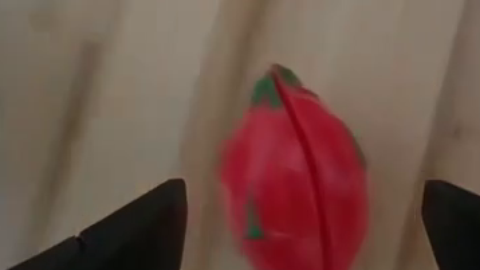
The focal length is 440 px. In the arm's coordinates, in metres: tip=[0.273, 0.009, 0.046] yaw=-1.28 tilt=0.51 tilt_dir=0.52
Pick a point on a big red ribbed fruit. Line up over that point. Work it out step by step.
Big red ribbed fruit: at (295, 203)
Where the gripper would land: (310, 201)
Error right in the image ≈ -0.004 m
Error up in the image ≈ -0.001 m
Image right, in the arm's axes = (cos(yaw), sin(yaw)) = (cos(-1.28), sin(-1.28)) = (0.287, -0.958)
Image up, in the arm's axes = (-sin(yaw), cos(yaw)) = (0.958, 0.287)
Move = error right × image right + error up × image up = -0.004 × (0.287, -0.958) + (-0.001) × (0.958, 0.287) = (-0.002, 0.004) m
Target = tip + move = (0.273, 0.009) + (-0.002, 0.004) = (0.271, 0.013) m
Length of the move = √((-0.002)² + 0.004²) = 0.004 m
Lined up already (within 0.02 m)? 0.004 < 0.02, so yes
